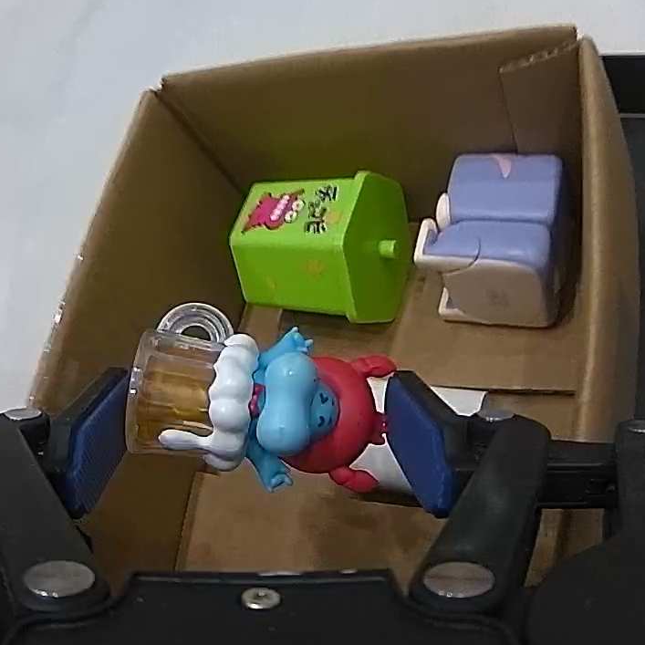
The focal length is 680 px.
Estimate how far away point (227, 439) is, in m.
0.12
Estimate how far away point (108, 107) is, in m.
0.44
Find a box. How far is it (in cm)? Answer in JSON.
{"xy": [400, 109], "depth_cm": 21.4}
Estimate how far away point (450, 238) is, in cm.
21.1
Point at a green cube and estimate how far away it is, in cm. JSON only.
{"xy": [324, 245], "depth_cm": 22.1}
